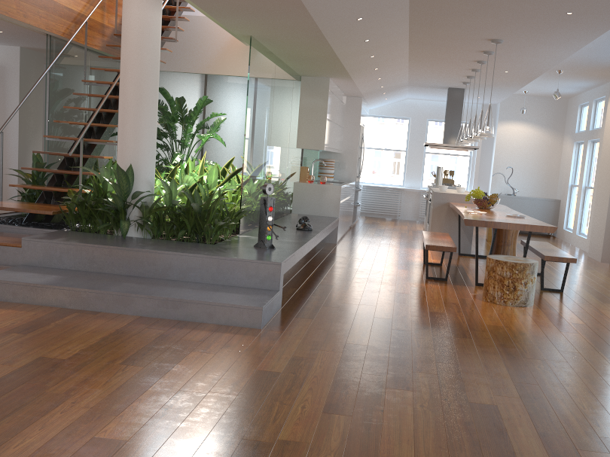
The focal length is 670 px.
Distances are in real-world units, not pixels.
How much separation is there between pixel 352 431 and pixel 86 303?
99.0 inches

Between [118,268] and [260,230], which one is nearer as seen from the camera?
[118,268]

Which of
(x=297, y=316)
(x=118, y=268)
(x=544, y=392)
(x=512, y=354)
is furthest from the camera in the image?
(x=118, y=268)

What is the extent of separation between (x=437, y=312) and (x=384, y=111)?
30.3 feet

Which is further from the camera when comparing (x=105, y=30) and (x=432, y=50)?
(x=105, y=30)

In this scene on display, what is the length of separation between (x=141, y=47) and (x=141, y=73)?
0.71ft

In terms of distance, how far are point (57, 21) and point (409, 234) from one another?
6.39 m

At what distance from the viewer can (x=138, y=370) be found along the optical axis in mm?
3545

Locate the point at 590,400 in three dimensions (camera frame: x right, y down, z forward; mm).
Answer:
(1544, 931, 3525)

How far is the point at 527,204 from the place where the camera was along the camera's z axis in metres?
12.9

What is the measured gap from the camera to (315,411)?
3.12 metres

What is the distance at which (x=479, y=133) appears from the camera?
25.1ft

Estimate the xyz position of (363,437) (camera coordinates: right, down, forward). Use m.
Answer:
(0.25, 0.91, 2.87)

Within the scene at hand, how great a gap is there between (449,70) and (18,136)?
19.9 ft

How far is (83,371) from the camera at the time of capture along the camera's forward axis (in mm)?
3466

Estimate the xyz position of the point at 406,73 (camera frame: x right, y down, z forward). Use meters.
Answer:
(1.51, -2.30, 9.92)

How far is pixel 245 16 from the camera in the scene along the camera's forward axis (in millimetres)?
5484

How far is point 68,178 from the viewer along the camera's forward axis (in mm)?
6828

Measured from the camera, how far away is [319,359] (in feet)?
12.9

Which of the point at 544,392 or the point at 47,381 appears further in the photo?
the point at 544,392

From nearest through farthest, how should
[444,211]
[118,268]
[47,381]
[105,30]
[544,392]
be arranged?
[47,381], [544,392], [118,268], [105,30], [444,211]

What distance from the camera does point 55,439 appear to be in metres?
2.66

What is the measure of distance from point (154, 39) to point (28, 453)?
162 inches
